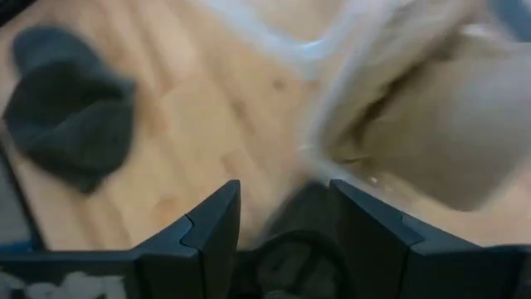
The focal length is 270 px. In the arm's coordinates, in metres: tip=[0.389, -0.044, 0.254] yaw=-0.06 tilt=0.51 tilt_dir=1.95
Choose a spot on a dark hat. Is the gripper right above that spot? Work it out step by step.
Dark hat: at (69, 112)
Going straight down, the gripper lands at: (316, 183)
Error right in the image ≈ -0.354 m
Error up in the image ≈ 0.101 m
Image right, in the arm's axes = (cos(yaw), sin(yaw)) = (cos(-0.06), sin(-0.06)) = (0.998, -0.060)
Image up, in the arm's axes = (-sin(yaw), cos(yaw)) = (0.060, 0.998)
Move = error right * image right + error up * image up = -0.354 * (0.998, -0.060) + 0.101 * (0.060, 0.998) = (-0.347, 0.122) m
Goal = tip + move = (0.389, -0.044) + (-0.347, 0.122) = (0.042, 0.078) m
Length of the move = sqrt((-0.347)^2 + 0.122^2) = 0.368 m
Lined up (within 0.02 m)? 0.368 >= 0.02, so no
